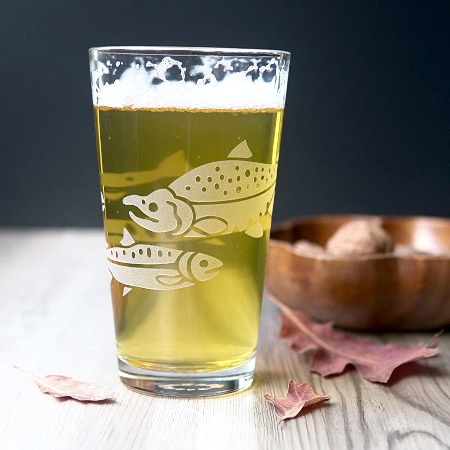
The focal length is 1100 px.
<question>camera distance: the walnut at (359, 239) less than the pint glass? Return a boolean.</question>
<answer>false</answer>
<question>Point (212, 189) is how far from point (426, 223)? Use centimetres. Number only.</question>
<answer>28.5</answer>
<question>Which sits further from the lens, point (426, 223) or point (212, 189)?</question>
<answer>point (426, 223)</answer>
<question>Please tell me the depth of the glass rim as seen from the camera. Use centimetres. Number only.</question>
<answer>45.9</answer>
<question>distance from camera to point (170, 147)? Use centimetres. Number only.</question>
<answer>46.6</answer>
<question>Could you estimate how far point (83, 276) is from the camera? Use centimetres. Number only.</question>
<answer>72.7</answer>
